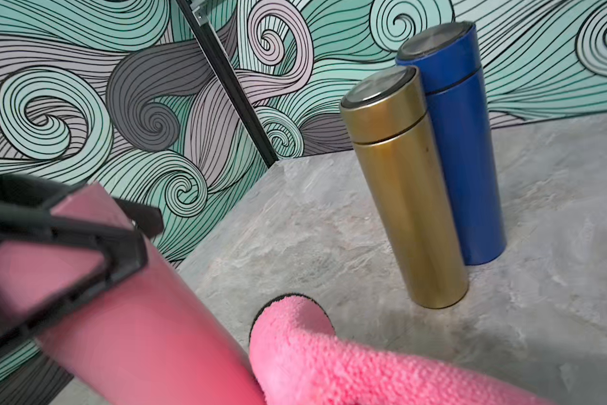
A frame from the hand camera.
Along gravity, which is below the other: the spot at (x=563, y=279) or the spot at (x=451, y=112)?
It's the spot at (x=563, y=279).
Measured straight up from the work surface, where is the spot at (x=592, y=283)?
It's 0.0 centimeters up.
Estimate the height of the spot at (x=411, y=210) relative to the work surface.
It's 12.6 centimeters up.
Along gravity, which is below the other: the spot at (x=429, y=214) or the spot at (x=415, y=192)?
It's the spot at (x=429, y=214).
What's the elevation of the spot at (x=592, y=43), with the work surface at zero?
Its height is 7.7 centimeters.
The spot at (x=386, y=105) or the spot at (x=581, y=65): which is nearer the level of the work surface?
The spot at (x=581, y=65) is lower.
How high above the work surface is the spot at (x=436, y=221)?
Its height is 10.5 centimeters.
